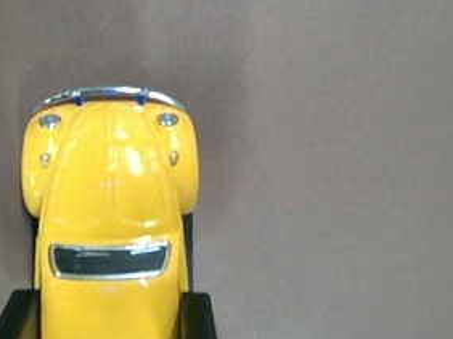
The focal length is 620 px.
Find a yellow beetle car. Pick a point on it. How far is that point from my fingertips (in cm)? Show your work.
Where the fingertips would meet: pixel (114, 328), depth ~ 16.4 cm
Yellow beetle car: pixel (110, 151), depth ~ 15.2 cm
Forward = object depth - fingertip depth = 15.2 - 16.4 = -1.2 cm
Right of the fingertips ~ 0.0 cm
Down from the fingertips ~ -4.8 cm
Straight-line distance = sqrt(forward**2 + right**2 + down**2) = sqrt((-1.2)**2 + 0.0**2 + (-4.8)**2) = 4.9 cm
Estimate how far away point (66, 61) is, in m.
0.18
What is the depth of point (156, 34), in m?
0.18
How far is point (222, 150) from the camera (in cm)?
18.3
